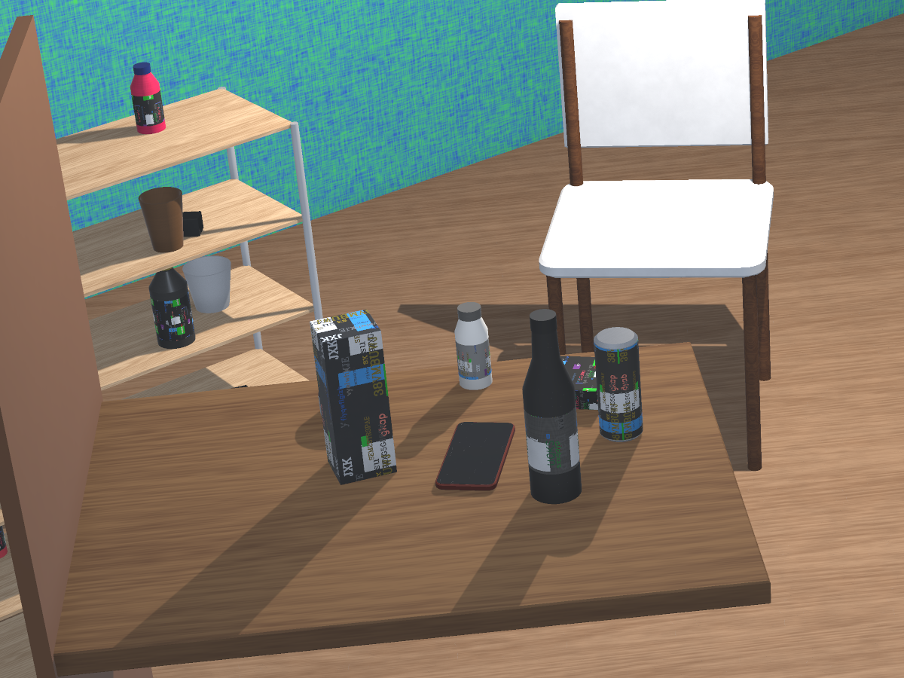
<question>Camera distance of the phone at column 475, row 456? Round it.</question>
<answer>2.6 m</answer>
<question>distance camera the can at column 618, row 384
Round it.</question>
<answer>2.6 m</answer>
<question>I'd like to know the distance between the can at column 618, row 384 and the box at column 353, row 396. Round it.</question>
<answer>0.3 m</answer>
